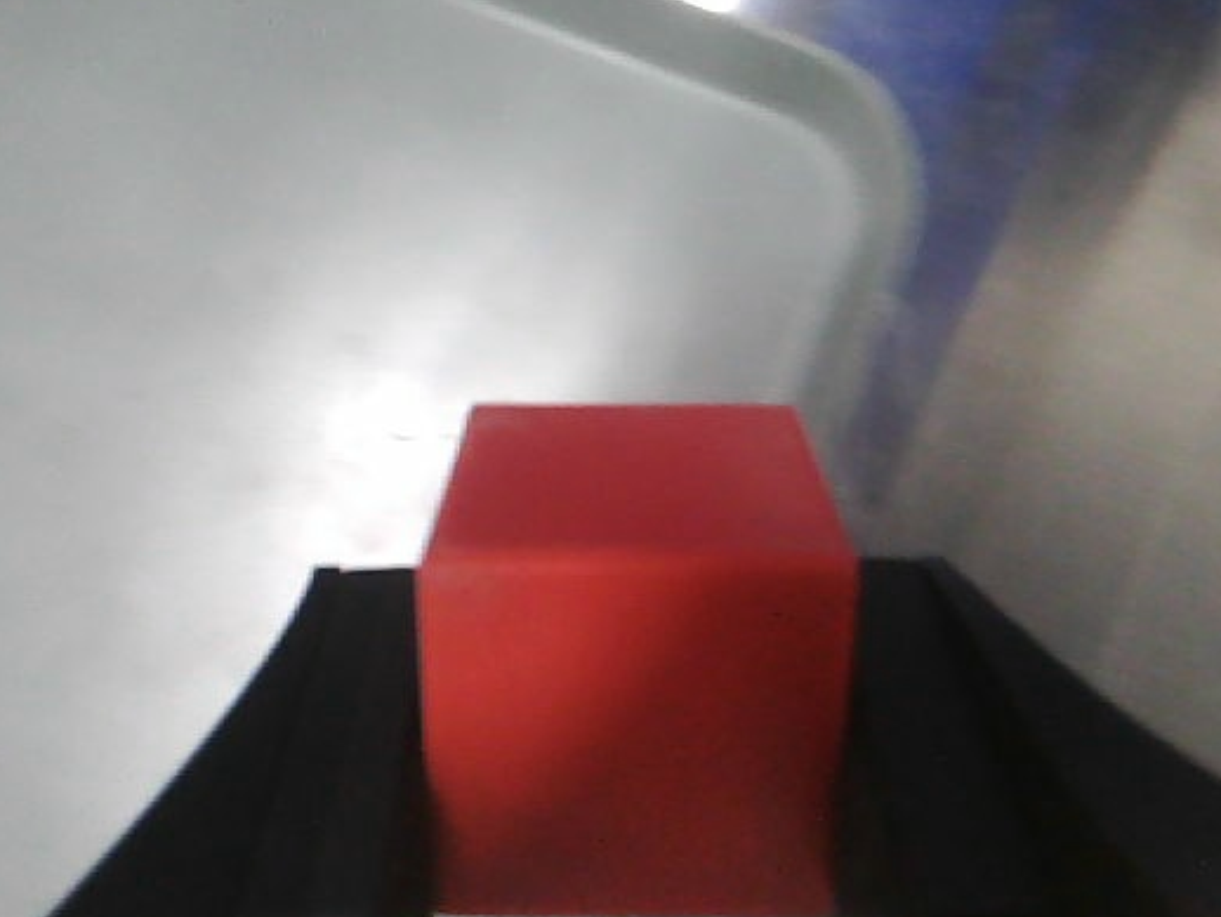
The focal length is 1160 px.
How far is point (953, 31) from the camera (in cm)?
25.6
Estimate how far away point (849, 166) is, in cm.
24.2
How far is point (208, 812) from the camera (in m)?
0.08
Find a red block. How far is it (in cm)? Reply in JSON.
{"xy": [639, 569], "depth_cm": 8.9}
